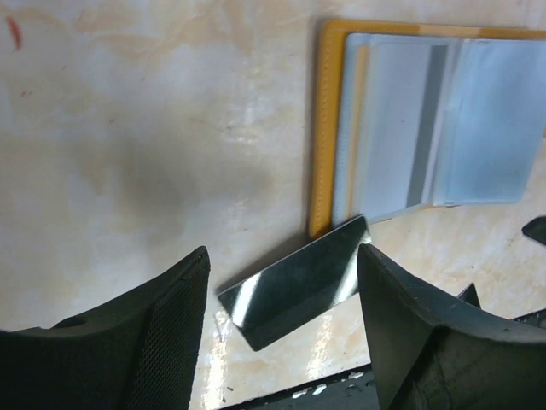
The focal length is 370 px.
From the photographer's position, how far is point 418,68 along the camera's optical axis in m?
0.17

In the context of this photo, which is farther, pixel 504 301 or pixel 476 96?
pixel 504 301

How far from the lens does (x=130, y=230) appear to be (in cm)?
15.2

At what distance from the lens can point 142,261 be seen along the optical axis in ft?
0.52

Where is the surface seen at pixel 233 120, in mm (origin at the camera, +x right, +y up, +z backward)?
(-16, 35, -155)

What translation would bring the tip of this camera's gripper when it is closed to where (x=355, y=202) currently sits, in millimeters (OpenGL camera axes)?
(37, 21, -38)

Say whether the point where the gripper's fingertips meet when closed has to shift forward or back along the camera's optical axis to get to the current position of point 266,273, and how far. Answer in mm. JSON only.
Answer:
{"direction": "forward", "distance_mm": 37}

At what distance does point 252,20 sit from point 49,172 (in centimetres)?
9.4

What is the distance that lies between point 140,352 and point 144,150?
3.42 inches

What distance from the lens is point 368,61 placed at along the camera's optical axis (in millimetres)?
160

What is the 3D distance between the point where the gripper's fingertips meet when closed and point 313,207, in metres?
0.04

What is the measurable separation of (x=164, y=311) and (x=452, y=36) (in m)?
0.19

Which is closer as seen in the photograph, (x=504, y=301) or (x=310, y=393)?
(x=310, y=393)

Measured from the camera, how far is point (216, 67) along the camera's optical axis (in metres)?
0.14

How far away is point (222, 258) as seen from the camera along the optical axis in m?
0.18

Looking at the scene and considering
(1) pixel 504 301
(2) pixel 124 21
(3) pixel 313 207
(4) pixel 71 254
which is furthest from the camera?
(1) pixel 504 301

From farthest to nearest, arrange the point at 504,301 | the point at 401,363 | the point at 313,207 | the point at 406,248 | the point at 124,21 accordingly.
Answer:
the point at 504,301, the point at 406,248, the point at 313,207, the point at 124,21, the point at 401,363

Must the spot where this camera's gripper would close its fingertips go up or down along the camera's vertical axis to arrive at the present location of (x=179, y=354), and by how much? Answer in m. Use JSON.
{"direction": "down", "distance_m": 0.023}

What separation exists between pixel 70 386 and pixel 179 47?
11.6 centimetres

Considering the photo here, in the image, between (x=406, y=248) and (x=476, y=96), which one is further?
(x=406, y=248)

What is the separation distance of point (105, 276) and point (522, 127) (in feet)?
0.77

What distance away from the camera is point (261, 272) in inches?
7.31

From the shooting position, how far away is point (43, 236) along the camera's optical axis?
138 mm

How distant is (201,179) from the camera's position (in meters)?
0.16

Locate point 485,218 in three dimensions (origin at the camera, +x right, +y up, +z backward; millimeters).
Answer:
(159, -10, -269)

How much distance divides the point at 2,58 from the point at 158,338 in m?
0.10

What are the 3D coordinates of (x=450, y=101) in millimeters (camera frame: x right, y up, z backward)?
(96, 56, -194)
